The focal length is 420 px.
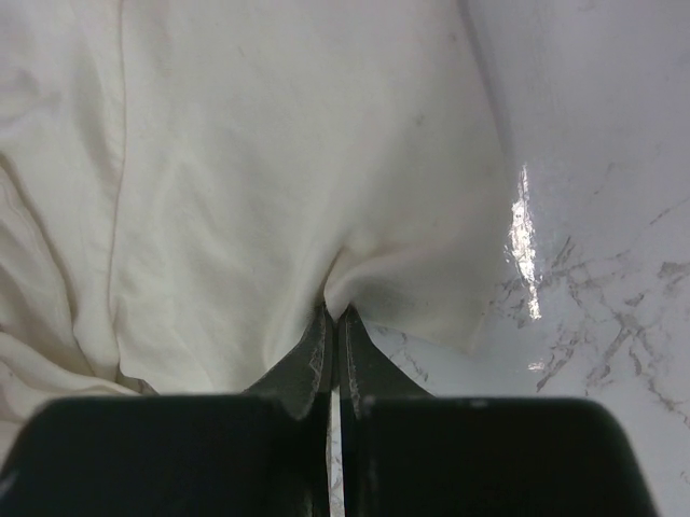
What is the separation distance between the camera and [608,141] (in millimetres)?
113

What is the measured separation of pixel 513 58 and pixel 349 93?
1.80 inches

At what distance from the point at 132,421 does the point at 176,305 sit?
0.468 feet

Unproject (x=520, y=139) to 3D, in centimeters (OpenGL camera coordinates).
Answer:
(5.0, 3.4, -11.8)

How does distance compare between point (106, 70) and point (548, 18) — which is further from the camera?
point (106, 70)

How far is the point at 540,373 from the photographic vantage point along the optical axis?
0.14m

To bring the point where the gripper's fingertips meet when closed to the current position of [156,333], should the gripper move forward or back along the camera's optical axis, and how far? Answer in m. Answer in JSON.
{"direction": "forward", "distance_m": 0.025}

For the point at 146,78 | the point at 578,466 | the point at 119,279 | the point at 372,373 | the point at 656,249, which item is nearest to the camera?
the point at 578,466

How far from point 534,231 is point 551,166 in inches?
0.76

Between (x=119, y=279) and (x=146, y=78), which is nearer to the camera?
(x=146, y=78)

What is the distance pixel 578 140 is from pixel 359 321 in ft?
0.26

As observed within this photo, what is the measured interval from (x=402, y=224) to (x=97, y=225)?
0.12 metres

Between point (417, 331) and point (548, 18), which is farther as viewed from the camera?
point (417, 331)

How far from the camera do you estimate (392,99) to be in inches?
4.73

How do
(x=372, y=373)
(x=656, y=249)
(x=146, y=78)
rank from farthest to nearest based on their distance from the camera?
(x=146, y=78) → (x=656, y=249) → (x=372, y=373)

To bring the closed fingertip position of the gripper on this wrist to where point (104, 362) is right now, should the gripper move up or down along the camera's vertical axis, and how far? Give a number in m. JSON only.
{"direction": "down", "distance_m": 0.024}

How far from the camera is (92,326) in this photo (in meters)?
0.18

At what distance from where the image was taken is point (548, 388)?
0.14 meters

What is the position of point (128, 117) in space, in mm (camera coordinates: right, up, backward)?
(-75, 50, -146)

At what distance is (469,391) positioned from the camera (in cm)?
14.8

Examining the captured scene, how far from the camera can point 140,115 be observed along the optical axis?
144 millimetres

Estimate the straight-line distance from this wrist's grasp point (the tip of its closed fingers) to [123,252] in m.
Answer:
0.09

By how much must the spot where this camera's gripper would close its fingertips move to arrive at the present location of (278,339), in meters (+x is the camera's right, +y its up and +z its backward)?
(-0.022, -0.009, -0.009)

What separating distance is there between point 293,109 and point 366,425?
0.12 m

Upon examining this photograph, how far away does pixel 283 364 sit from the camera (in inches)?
3.75

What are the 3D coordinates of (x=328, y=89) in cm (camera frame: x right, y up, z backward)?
(-0.4, 5.1, -12.6)

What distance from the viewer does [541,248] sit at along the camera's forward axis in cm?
12.7
